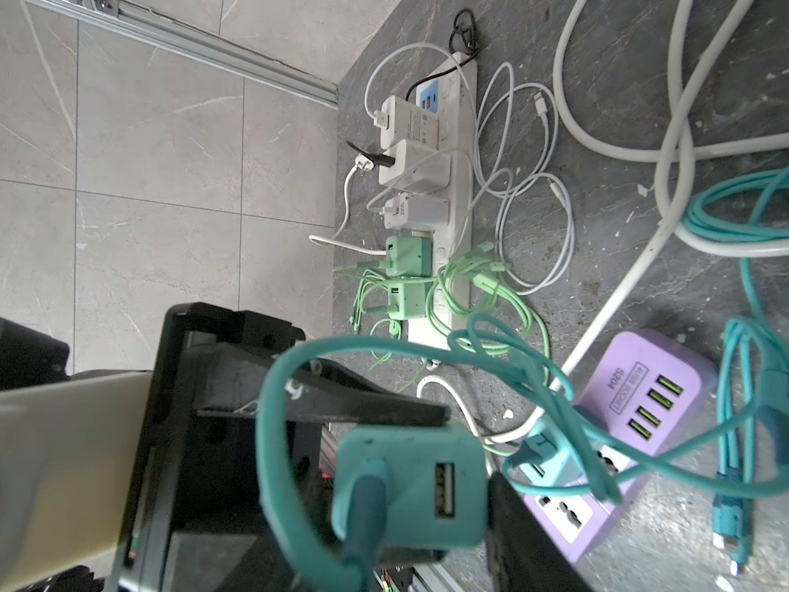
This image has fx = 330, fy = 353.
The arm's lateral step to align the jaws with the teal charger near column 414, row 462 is 3 millimetres to the right.
